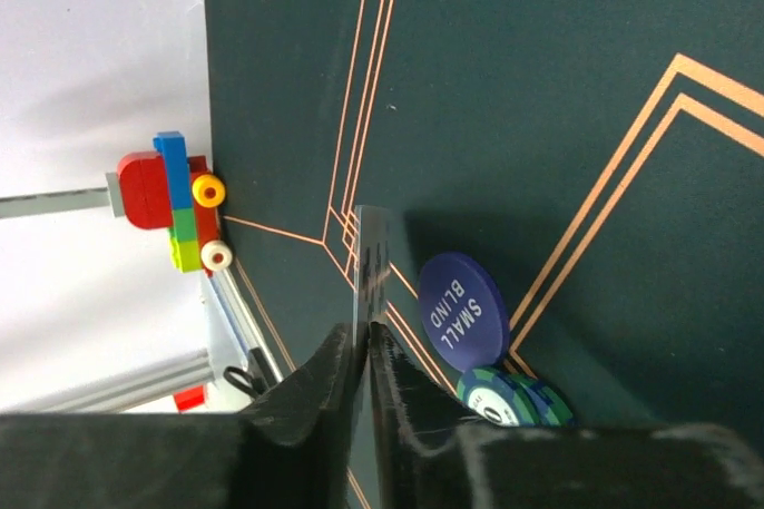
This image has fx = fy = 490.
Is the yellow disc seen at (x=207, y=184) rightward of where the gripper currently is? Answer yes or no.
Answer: no
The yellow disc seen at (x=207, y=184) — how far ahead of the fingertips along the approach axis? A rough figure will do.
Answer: Around 0.27 m forward.
